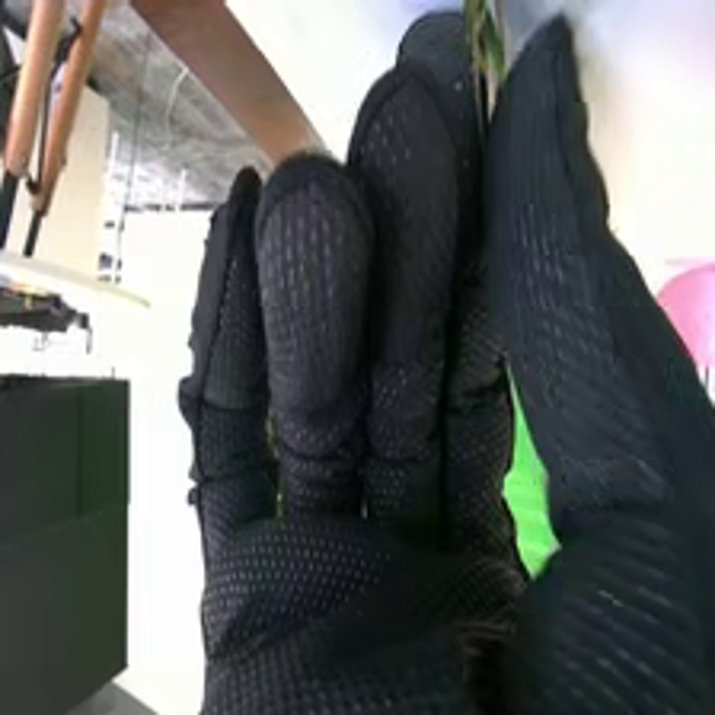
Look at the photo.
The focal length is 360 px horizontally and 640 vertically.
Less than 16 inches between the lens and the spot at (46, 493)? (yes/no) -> No
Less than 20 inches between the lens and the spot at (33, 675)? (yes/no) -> No
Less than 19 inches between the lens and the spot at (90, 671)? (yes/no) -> No
